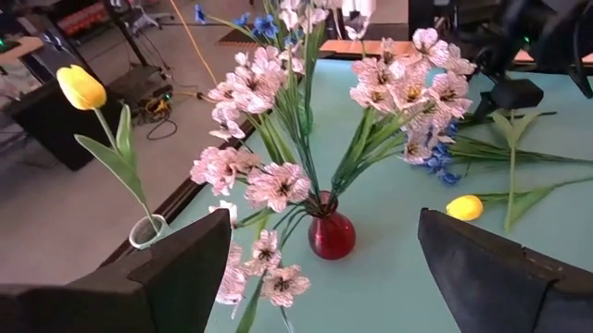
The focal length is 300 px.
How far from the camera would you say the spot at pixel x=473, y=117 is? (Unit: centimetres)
roughly 51.1 cm
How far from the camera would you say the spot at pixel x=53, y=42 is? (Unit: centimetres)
roughly 267.8 cm
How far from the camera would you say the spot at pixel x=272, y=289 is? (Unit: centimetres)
roughly 20.5 cm
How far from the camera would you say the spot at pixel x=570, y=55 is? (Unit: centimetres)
roughly 34.7 cm
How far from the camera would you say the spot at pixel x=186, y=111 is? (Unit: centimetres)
roughly 267.0 cm
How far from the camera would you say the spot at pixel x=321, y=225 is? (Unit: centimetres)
roughly 40.1 cm
